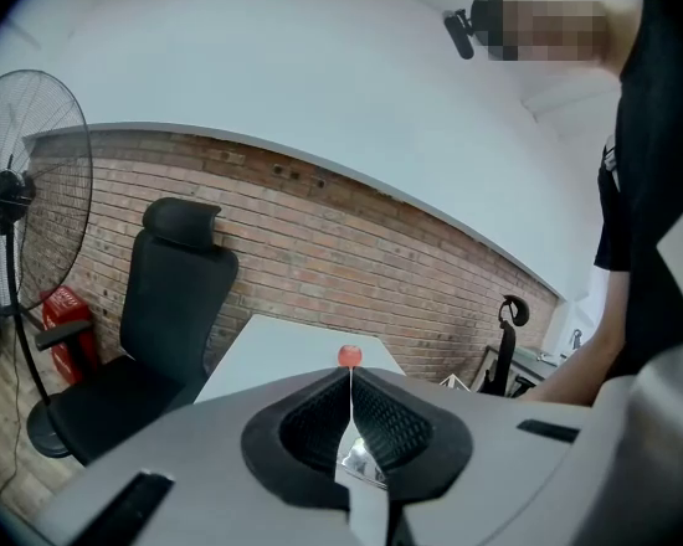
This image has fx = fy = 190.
[request] For this image, determine the depth of the brick wall at [321, 240]. I need it in m. Digits only.
[reply] 0.825
[request] For this image, is the camera closer to point [227, 317] or not, when compared with point [335, 118]?
[reply] no
[request] What is the distance between the camera and point [425, 284], in m? Digits only.
[reply] 0.982
